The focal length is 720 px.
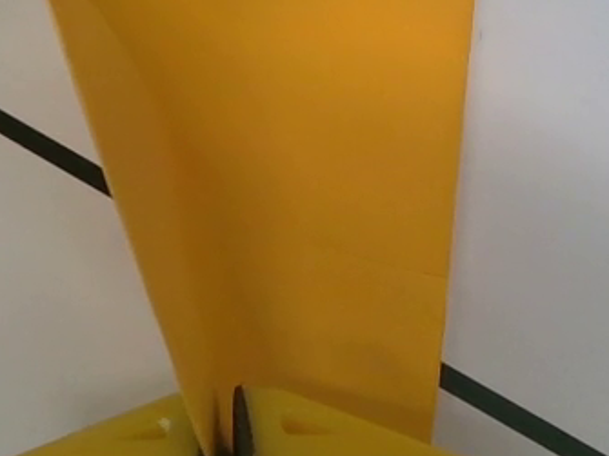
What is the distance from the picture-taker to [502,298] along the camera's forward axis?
0.420 ft

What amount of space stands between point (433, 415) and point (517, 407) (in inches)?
0.57

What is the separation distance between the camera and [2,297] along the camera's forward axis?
4.24 inches

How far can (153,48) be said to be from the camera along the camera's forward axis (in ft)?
0.356

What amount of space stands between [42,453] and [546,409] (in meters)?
0.082

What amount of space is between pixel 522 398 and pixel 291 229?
0.045 meters

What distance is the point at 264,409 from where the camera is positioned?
84mm

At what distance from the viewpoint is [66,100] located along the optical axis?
0.123m

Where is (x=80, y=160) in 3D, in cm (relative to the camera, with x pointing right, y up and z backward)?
(-3.8, 1.1, -11.9)

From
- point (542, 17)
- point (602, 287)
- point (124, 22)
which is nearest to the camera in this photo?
point (124, 22)

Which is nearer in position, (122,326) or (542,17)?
(122,326)

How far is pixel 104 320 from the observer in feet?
0.362

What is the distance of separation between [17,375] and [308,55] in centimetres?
7.5

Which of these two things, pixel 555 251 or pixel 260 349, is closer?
pixel 260 349

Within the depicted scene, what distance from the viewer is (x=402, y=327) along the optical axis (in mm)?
119

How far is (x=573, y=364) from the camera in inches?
4.98

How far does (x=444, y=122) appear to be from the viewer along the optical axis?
0.137 metres

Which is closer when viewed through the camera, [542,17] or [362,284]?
[362,284]

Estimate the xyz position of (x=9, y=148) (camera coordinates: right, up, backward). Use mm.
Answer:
(-50, 14, -117)

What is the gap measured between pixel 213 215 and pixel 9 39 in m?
0.054

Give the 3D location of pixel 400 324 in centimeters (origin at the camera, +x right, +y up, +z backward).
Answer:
(1.5, -1.5, -12.0)

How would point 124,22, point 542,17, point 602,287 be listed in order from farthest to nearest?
point 542,17
point 602,287
point 124,22
